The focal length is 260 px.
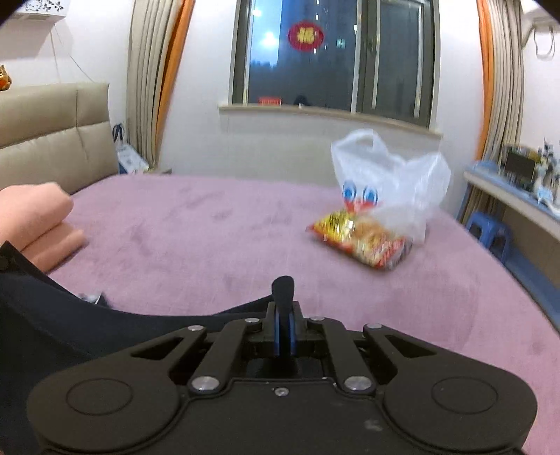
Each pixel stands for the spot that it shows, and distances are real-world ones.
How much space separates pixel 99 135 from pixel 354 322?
5.219ft

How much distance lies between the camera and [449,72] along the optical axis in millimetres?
1370

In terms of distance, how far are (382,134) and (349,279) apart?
1534 mm

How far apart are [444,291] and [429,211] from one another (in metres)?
0.287

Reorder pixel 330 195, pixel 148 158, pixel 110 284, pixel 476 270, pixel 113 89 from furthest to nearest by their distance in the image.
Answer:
pixel 148 158 > pixel 113 89 > pixel 330 195 > pixel 476 270 > pixel 110 284

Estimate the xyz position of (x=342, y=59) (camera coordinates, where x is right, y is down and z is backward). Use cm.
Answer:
(43.8, -137.4, -152.1)

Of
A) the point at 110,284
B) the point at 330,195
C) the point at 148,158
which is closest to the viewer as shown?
the point at 110,284

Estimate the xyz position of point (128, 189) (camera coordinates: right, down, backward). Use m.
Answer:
(-0.737, -0.267, -1.062)

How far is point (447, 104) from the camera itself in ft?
4.903

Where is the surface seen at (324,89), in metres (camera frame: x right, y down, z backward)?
(0.304, -1.139, -1.640)

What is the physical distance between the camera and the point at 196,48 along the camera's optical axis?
1.444 meters

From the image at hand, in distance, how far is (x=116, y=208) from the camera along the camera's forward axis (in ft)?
2.772

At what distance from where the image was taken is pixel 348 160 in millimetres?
900

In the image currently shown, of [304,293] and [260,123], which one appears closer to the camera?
[304,293]

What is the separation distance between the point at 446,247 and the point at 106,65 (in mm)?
2212

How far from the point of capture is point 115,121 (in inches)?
58.52

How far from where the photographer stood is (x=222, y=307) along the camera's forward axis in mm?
456

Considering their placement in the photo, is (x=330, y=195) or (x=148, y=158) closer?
(x=330, y=195)

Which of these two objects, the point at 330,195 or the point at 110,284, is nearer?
the point at 110,284

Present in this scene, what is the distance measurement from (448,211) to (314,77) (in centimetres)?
150.6

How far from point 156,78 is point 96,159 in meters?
0.813

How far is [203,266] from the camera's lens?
1.873ft

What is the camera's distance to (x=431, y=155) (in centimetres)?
78.4
